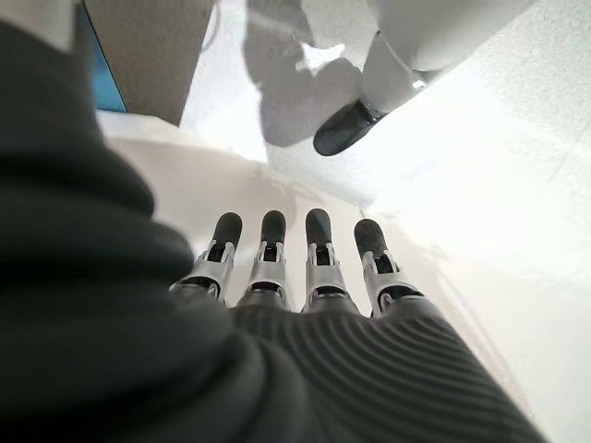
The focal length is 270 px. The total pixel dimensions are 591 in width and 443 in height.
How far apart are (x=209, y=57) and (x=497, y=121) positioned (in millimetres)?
529

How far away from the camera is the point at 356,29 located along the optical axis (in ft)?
1.56

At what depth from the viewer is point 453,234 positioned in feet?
1.70

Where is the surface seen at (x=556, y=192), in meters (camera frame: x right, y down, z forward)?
(0.492, -0.052, 0.471)

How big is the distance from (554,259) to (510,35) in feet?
1.29

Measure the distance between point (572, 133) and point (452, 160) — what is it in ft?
0.62

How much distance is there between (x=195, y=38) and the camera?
20.97 inches

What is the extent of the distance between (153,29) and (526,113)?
0.69 meters

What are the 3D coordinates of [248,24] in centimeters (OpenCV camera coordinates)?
(-4.2, -36.4, 51.0)

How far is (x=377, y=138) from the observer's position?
513 mm

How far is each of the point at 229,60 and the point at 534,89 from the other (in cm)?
52.7

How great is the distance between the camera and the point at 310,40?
19.52 inches

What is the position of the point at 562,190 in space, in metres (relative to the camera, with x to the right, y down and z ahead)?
(0.501, -0.055, 0.468)

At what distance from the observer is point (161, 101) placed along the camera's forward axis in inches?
22.65

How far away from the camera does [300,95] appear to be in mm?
520

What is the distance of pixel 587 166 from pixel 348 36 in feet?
1.52

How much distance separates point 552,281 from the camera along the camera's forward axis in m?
0.50

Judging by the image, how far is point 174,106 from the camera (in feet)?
1.87
